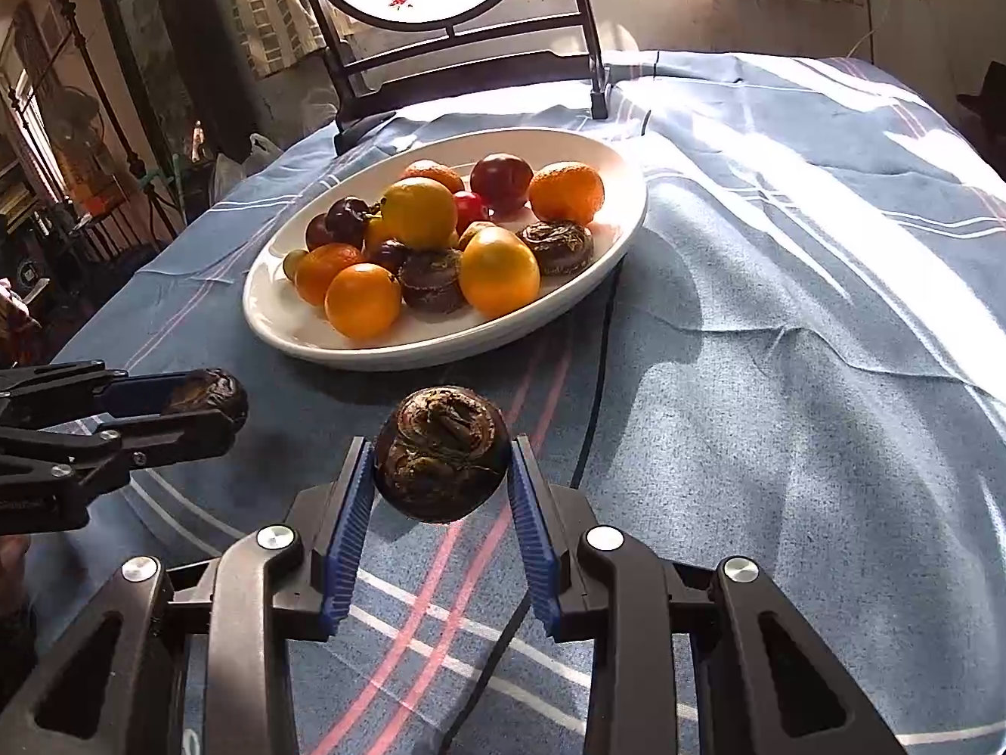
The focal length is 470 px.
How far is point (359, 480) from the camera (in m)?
0.10
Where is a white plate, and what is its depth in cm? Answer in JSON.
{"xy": [307, 327], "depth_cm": 26.9}
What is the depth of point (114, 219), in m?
2.43
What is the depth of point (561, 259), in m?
0.22
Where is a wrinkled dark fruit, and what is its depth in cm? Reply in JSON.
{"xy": [441, 458], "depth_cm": 11.1}
